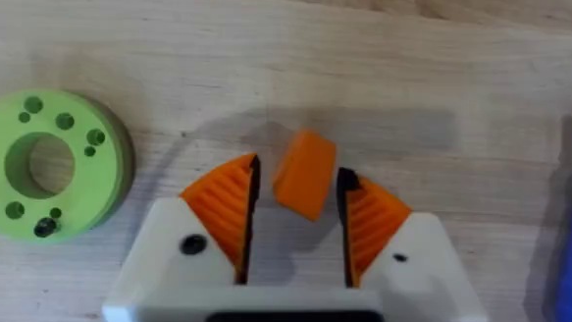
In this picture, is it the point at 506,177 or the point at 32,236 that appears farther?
the point at 506,177

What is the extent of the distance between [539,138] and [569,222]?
0.209ft

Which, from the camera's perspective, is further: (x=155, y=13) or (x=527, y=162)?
(x=527, y=162)

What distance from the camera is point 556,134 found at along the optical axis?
9.86 inches

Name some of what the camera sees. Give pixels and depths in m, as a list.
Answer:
- table (387, 51): 0.240 m

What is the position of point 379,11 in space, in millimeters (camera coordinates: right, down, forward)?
(63, -101, 238)

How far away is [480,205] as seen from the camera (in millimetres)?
247

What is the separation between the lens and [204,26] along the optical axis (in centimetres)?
23.0

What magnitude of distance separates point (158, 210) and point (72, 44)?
0.137 meters

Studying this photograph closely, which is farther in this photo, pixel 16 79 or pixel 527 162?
pixel 527 162

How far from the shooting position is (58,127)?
0.206 meters

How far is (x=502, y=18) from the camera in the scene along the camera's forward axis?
24.5 centimetres

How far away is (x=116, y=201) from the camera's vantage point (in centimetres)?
21.8

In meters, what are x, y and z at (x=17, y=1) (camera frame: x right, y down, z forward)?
(-0.164, -0.098, 0.220)

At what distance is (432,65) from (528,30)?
0.075 meters

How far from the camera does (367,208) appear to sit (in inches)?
6.53

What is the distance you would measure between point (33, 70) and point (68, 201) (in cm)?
8.6

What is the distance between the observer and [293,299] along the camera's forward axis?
110 mm
